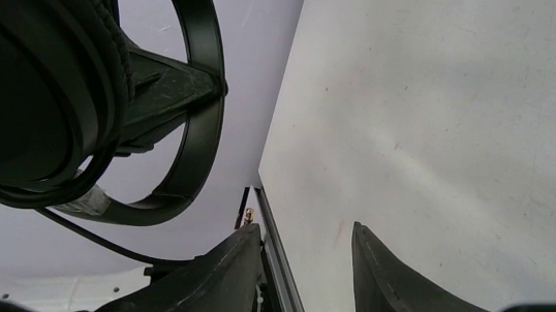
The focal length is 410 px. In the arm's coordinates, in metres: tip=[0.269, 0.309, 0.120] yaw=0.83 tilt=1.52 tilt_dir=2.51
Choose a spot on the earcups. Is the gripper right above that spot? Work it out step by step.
Earcups: pixel (39, 91)
Where the gripper would land: (305, 234)
Offset right in the picture ≈ 0.026 m, ignoring height (the point only appears left of the landing spot because of the viewpoint)
Offset up in the picture ≈ 0.013 m
Picture right, in the arm's axes = (cos(yaw), sin(yaw)) = (cos(0.83), sin(0.83)) = (0.675, 0.738)
Picture up, in the arm's axes = (-sin(yaw), cos(yaw)) = (-0.738, 0.675)
Move = offset right · picture right + offset up · picture up = 0.026 · (0.675, 0.738) + 0.013 · (-0.738, 0.675) = (0.008, 0.028) m
Goal = tip + move = (0.269, 0.309) + (0.008, 0.028) = (0.277, 0.337) m
Distance to move = √(0.008² + 0.028²) = 0.029 m
Lined up (within 0.02 m)? 0.029 ≥ 0.02, so no
